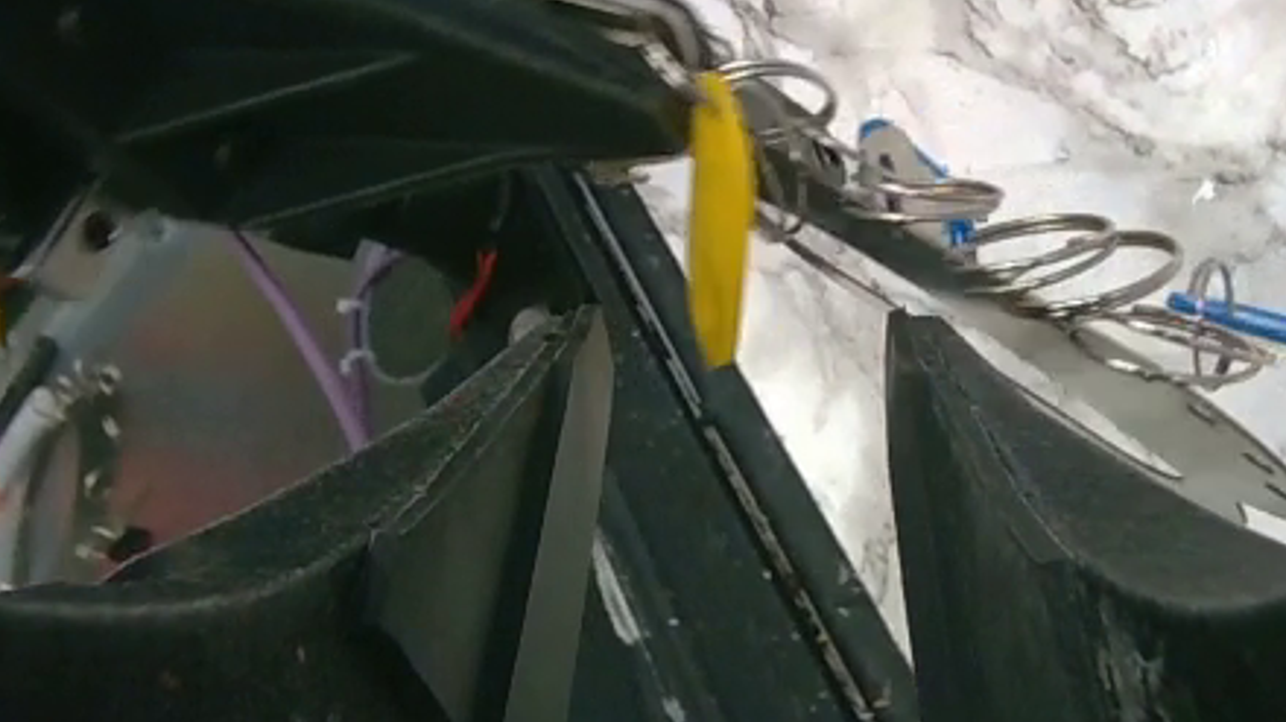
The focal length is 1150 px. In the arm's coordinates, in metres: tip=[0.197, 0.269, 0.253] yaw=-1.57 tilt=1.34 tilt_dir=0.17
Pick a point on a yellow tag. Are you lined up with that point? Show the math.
Yellow tag: at (723, 220)
Spot straight below the gripper: (1256, 530)
Offset right in the image ~ 0.001 m
Offset up in the image ~ 0.015 m
Image right, in the arm's axes = (cos(yaw), sin(yaw)) = (cos(-1.57), sin(-1.57)) = (0.001, -1.000)
Image up, in the arm's axes = (-sin(yaw), cos(yaw)) = (1.000, 0.001)
Move = offset right * image right + offset up * image up = 0.001 * (0.001, -1.000) + 0.015 * (1.000, 0.001) = (0.015, -0.001) m
Goal = tip + move = (0.197, 0.269) + (0.015, -0.001) = (0.212, 0.268) m
Distance to move = sqrt(0.015**2 + (-0.001)**2) = 0.015 m
Lined up (within 0.02 m)? 0.015 < 0.02, so yes
